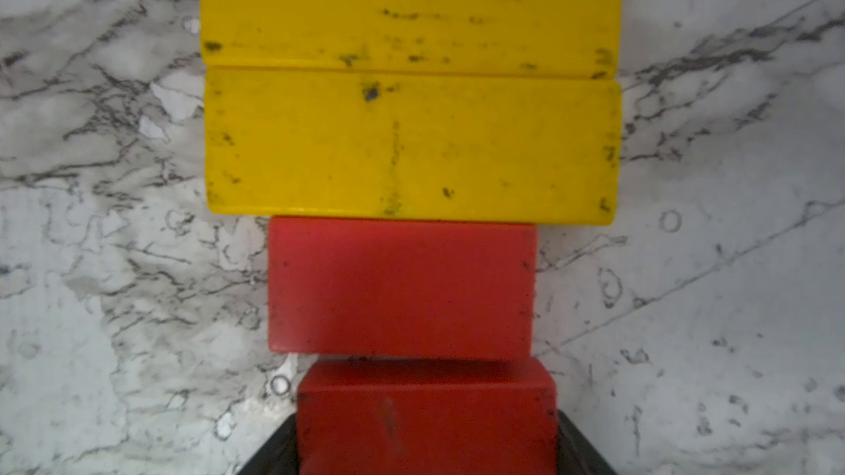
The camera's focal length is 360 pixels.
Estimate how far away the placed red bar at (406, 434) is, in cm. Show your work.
Real size: about 5.7 cm
Edges: (298, 435), (556, 434)
Size in pixels = sqrt((556 - 298)^2 + (435 - 434)^2) = 258 px
Distance = focal length * real size / size in pixels = 360 * 5.7 / 258 = 8.0 cm
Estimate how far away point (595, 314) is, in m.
0.095
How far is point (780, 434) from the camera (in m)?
0.097
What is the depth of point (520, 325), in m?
0.080
